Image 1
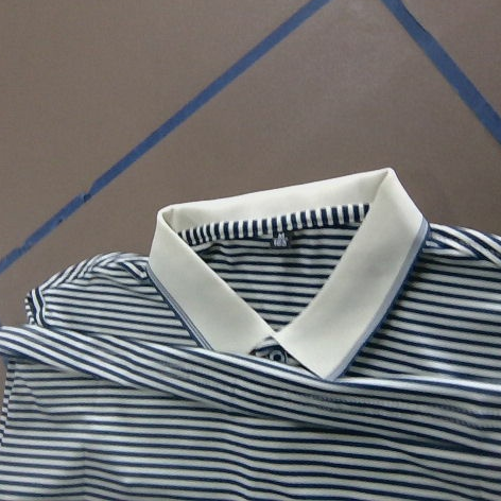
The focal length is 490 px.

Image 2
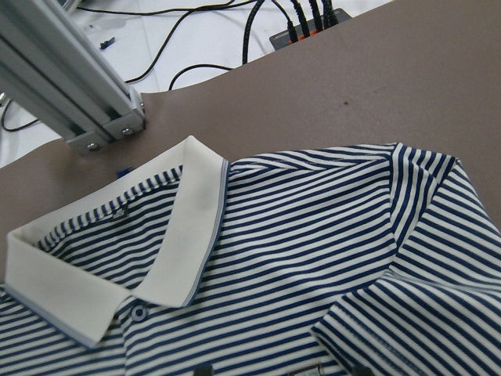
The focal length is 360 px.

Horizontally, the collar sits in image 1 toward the right.
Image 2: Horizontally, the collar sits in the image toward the left.
